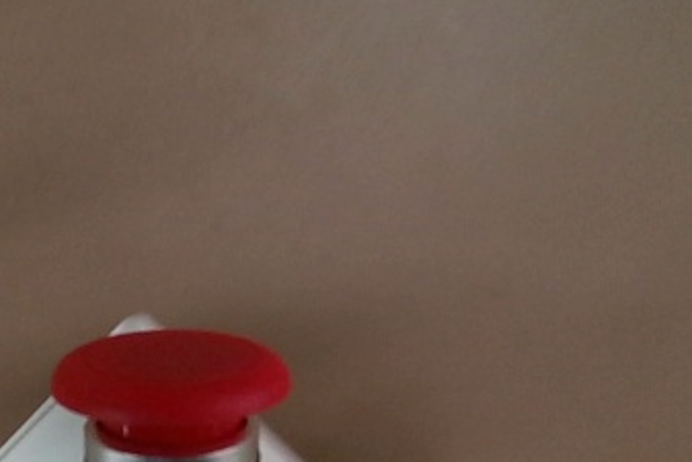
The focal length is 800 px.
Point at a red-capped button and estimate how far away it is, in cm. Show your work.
Location: (173, 391)
Edge pixels: (54, 393), (286, 393)
Size in the image = 286 - 54 = 232 px
Physical size ≈ 4.0 cm
Depth = focal length * physical size / size in the image = 800 * 4.0 / 232 = 13.8 cm
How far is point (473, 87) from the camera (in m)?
0.367
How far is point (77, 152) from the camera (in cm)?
38.2
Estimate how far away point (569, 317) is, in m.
0.384
